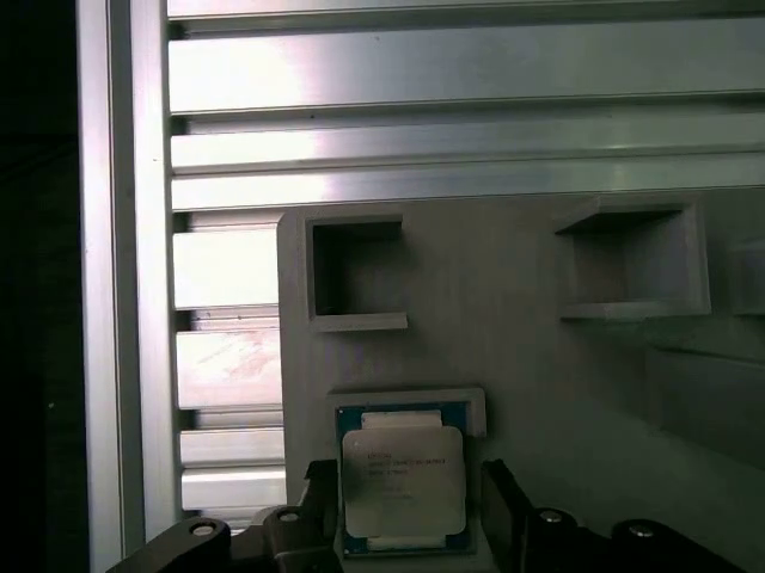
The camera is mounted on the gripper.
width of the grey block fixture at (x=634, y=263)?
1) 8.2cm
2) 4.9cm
2
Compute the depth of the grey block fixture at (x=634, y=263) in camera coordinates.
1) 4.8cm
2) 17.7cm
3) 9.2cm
2
